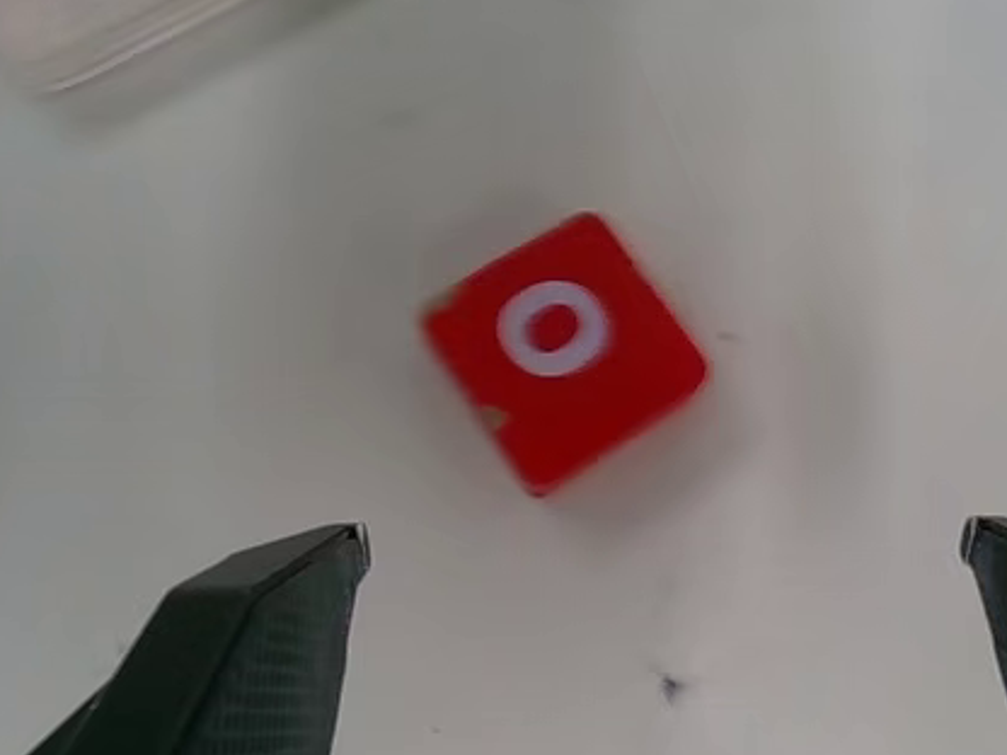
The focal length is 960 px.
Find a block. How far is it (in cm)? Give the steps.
Location: (565, 347)
Opposite edges: (502, 257), (626, 439)
Apparent span = sqrt((626 - 502)**2 + (439 - 257)**2) = 220 px
True span ~ 3.7 cm
Distance = focal length * true span / apparent span = 960 * 3.7 / 220 = 16.1 cm
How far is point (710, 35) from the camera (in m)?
0.19
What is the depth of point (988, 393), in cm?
18.0
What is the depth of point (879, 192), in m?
0.19
